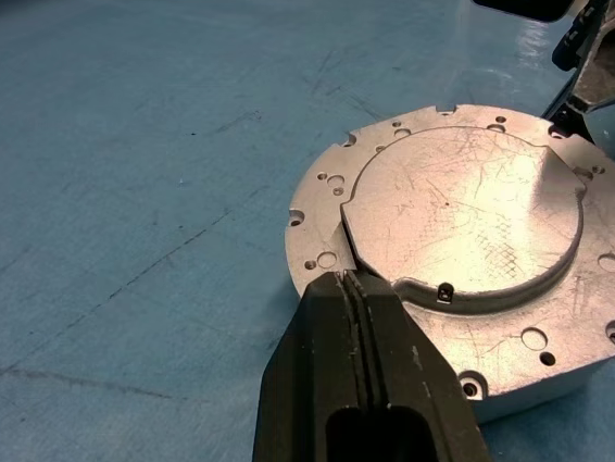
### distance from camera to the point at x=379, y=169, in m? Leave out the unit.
0.127

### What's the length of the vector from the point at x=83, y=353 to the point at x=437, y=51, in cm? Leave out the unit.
25.8

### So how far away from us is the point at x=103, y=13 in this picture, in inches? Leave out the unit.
13.2

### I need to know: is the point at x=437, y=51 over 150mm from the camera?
yes

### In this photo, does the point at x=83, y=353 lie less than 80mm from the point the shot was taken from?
no

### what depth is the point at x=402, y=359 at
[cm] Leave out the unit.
6.7

